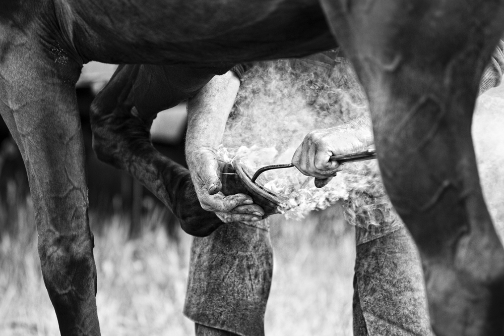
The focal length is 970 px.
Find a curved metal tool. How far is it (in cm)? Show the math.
Position in the image: (338, 158)
Edge pixels: (253, 174), (375, 153)
Span in the image = sqrt((375 - 253)**2 + (174 - 153)**2) = 124 px
Real span ~ 24.0 cm
Distance = focal length * real span / span in the image = 970 * 24.0 / 124 = 187.7 cm
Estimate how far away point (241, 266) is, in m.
2.55
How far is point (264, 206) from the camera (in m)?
2.11
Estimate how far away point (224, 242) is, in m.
2.56
